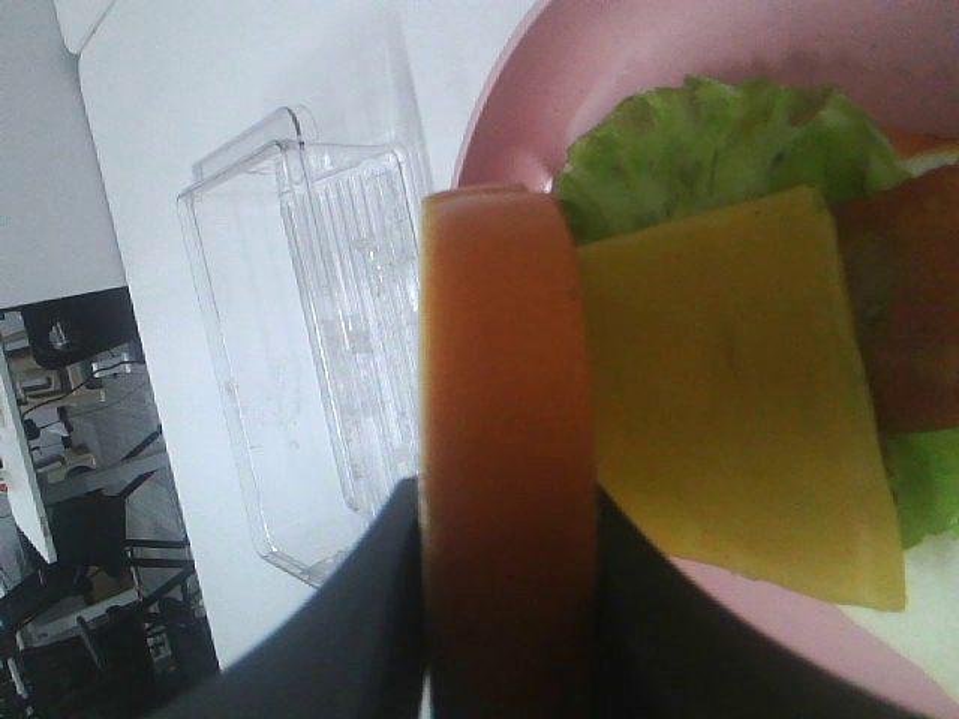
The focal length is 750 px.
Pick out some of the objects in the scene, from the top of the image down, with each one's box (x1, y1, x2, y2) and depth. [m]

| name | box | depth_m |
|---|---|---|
| pink plate | [457, 0, 959, 718] | 0.198 |
| clear plastic container | [178, 46, 426, 586] | 0.382 |
| green lettuce leaf | [556, 76, 910, 244] | 0.163 |
| yellow cheese slice | [580, 189, 905, 610] | 0.159 |
| black chair | [13, 288, 139, 370] | 1.340 |
| green lettuce leaf | [883, 428, 959, 548] | 0.140 |
| black chair | [48, 472, 193, 577] | 2.819 |
| black chair | [18, 608, 160, 719] | 2.207 |

